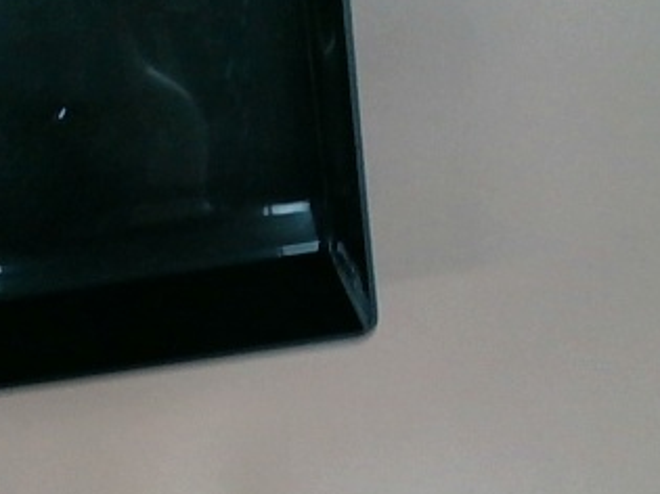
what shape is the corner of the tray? it's a fairly sharp, roughly right-angled corner.
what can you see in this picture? the corner of a shiny black tray sitting on a plain, pale pinkish-grey surface.
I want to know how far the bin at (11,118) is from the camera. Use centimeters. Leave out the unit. 45.8
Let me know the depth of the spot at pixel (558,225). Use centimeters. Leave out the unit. 53.1
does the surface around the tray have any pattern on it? no, it looks plain
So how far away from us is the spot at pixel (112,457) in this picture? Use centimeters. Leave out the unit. 56.3
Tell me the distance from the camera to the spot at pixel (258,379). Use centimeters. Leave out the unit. 55.3
